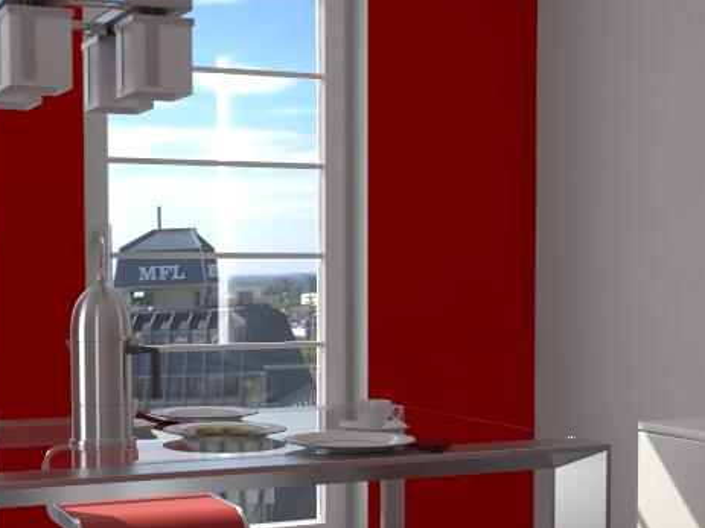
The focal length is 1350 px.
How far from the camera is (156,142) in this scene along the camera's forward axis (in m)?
4.47

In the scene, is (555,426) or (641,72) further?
(555,426)

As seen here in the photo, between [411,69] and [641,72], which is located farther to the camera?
[411,69]

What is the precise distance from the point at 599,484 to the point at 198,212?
2.50 m

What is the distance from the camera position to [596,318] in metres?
4.67

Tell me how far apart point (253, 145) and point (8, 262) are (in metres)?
0.97

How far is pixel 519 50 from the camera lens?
16.3 ft

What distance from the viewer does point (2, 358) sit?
4.10m

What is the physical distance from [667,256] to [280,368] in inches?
52.6

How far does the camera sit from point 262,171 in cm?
464

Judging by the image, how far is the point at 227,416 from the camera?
8.74 ft

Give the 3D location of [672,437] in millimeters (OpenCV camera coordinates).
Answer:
(842, 459, 3595)

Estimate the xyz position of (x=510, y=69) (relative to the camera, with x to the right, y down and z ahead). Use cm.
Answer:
(56, -70, 494)

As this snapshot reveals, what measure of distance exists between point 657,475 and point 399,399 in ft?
4.16

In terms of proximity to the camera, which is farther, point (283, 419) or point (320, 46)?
point (320, 46)

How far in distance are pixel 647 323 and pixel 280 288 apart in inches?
48.4

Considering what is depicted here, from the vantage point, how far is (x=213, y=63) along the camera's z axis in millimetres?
4560

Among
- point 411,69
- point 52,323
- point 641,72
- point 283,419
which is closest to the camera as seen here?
point 283,419

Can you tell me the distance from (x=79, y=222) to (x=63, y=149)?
0.23 meters

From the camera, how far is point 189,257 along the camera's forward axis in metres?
4.51

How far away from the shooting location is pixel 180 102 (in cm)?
451

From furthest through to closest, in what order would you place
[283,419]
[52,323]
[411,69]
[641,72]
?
[411,69] → [641,72] → [52,323] → [283,419]

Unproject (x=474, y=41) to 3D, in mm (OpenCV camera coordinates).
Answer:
(427, -783, 4872)
